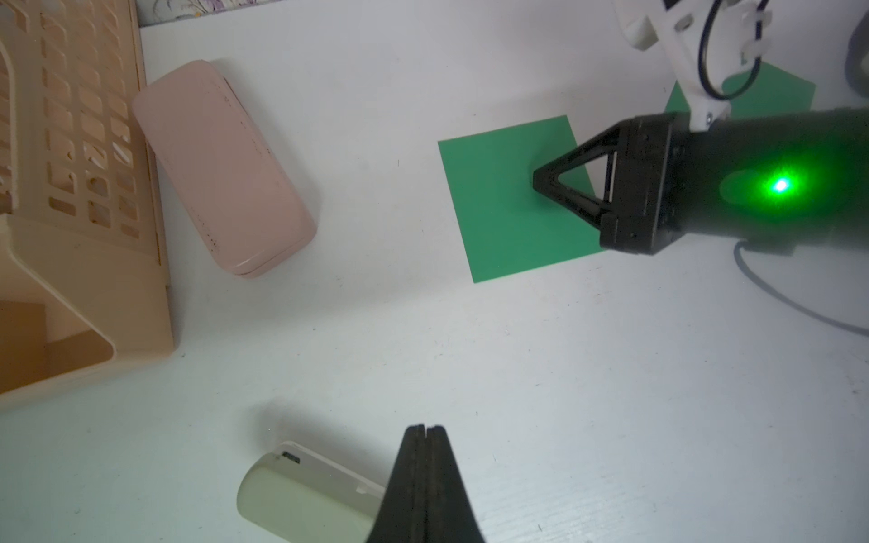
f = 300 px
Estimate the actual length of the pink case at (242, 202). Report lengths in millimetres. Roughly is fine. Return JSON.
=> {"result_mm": 165}
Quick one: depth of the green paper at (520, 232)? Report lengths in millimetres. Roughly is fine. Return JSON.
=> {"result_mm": 247}
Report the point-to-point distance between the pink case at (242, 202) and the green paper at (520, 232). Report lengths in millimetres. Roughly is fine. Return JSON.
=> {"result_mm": 210}
